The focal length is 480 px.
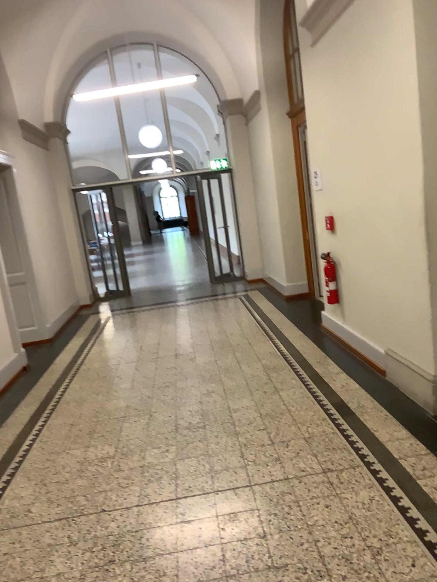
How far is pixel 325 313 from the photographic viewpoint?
4957 mm

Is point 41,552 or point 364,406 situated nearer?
point 41,552

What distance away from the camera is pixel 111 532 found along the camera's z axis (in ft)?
7.73

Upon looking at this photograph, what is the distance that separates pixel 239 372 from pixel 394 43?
279cm

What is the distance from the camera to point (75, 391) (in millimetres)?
4379

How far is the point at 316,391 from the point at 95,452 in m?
1.67

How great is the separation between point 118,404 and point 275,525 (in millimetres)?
2024

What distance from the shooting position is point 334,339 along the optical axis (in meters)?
4.83

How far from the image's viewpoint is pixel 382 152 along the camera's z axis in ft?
10.7

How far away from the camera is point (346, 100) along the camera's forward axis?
3777 millimetres

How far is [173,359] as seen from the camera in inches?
194

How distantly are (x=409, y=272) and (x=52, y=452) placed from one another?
2657 mm

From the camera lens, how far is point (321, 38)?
4172mm

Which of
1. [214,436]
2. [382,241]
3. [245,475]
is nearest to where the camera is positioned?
[245,475]

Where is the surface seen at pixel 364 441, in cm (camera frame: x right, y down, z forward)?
(85, 89, 284)

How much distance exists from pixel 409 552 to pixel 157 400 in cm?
235

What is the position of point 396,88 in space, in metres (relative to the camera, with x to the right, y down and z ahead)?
(1.08, -1.23, 2.96)

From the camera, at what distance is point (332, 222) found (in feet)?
14.9

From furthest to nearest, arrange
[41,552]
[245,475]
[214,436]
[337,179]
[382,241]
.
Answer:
[337,179]
[382,241]
[214,436]
[245,475]
[41,552]

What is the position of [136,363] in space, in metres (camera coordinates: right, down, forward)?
(-0.84, 0.76, 4.93)

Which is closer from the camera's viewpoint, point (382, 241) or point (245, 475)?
point (245, 475)

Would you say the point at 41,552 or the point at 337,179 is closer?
the point at 41,552

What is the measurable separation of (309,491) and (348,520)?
0.93 ft
